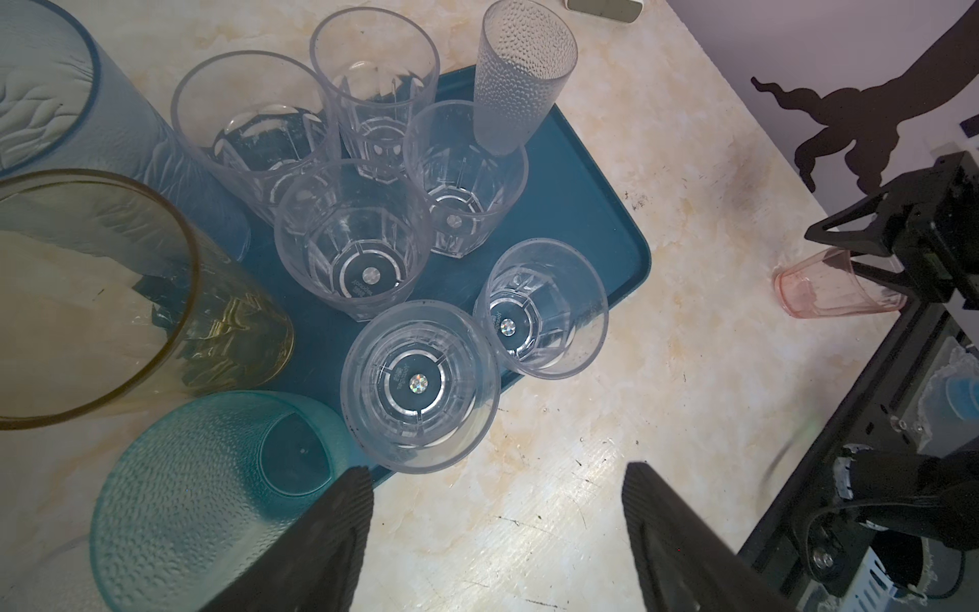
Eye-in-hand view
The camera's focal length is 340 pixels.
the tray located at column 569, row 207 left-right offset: 7.7cm right.
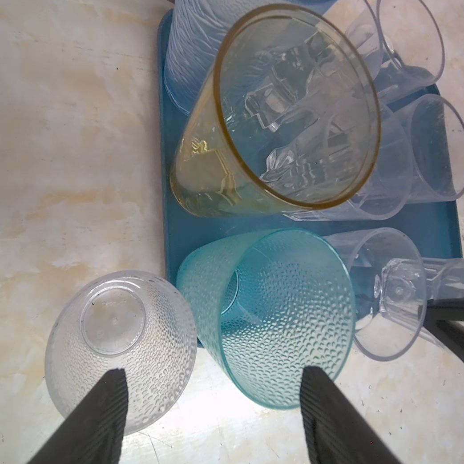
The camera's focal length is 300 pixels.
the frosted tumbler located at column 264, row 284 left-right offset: 4.0cm right.
